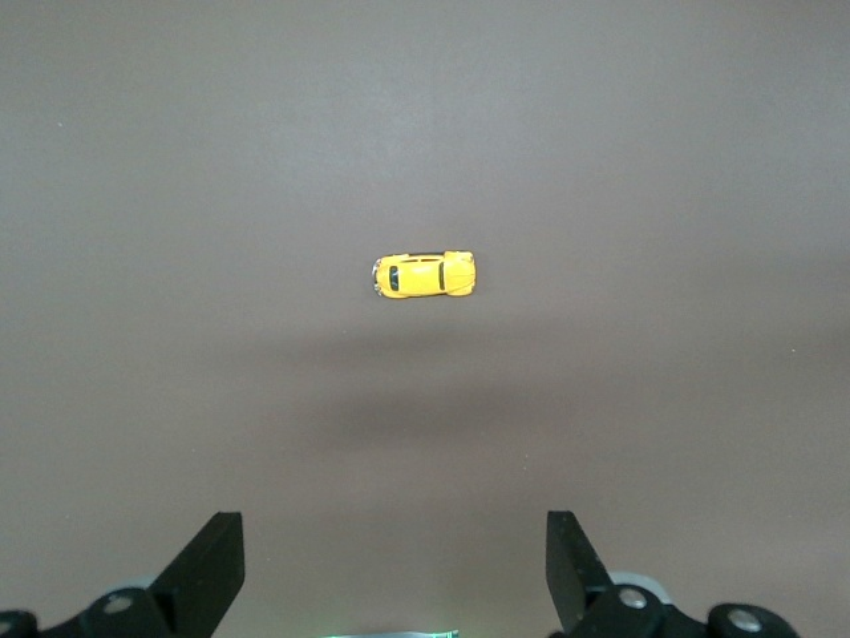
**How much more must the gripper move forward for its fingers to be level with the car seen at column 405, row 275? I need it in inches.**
Roughly 14.7 inches.

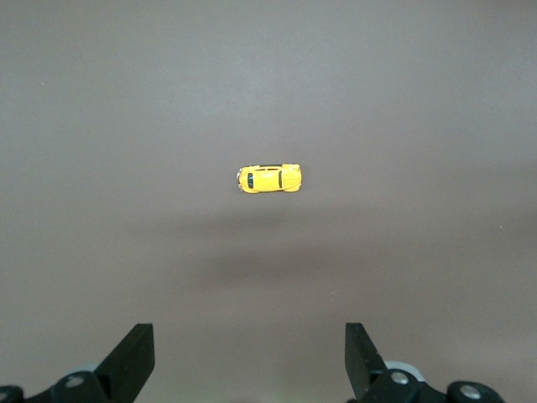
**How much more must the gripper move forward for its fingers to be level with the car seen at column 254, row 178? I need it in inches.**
Roughly 14.8 inches.

